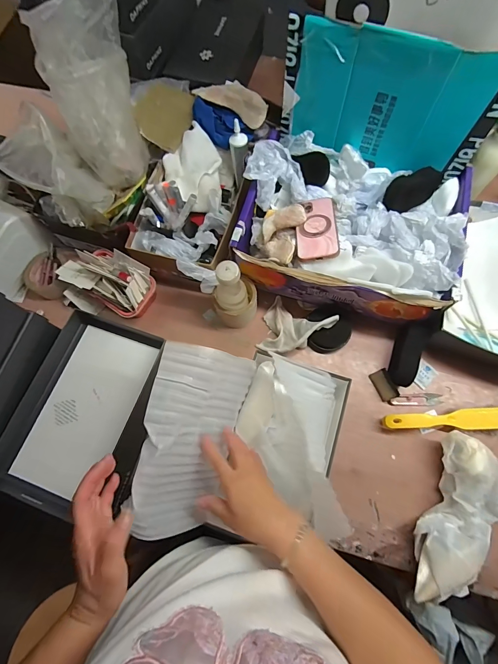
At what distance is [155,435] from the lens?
16.41 inches

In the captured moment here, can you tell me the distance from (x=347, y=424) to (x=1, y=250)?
30.74 inches

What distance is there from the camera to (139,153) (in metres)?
0.684

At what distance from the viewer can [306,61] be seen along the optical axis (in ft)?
1.782

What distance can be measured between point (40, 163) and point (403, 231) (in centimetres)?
66.7

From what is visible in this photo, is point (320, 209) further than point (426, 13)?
Yes

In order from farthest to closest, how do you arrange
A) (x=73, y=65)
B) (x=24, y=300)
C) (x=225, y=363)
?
(x=24, y=300) → (x=73, y=65) → (x=225, y=363)

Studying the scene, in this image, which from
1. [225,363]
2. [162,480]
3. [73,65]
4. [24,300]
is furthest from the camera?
[24,300]

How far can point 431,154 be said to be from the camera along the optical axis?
60.6cm

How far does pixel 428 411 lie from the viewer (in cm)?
63.2

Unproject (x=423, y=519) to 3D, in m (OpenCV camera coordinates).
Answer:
(0.287, 0.309, 0.536)

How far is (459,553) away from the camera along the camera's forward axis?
1.590ft

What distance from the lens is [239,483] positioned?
0.428m

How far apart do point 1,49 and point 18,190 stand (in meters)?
1.138

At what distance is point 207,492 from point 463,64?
2.390 ft

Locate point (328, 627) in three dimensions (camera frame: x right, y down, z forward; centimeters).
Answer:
(8.0, 30.0, 32.9)

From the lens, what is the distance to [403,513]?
57.3 cm

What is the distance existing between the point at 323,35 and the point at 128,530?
0.716m

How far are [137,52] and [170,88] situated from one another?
0.163 meters

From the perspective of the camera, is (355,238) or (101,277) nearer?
(355,238)

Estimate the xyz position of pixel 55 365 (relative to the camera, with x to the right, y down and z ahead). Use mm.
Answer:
(-344, 59, 578)

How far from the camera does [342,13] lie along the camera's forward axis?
47.0cm

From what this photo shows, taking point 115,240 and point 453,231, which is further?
point 115,240
